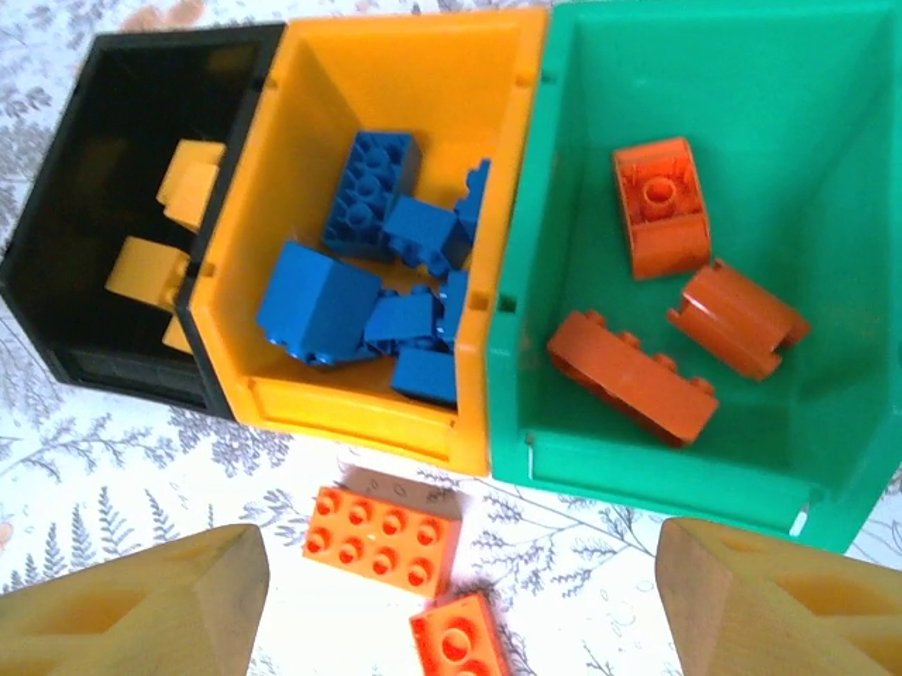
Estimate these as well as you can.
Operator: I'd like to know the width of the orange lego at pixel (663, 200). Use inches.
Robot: 1.3 inches
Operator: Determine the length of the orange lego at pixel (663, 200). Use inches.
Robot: 2.3 inches
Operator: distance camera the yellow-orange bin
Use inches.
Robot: 9.7 inches
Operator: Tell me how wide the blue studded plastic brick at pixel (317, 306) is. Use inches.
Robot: 1.7 inches
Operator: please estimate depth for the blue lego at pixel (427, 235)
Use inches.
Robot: 9.7 inches
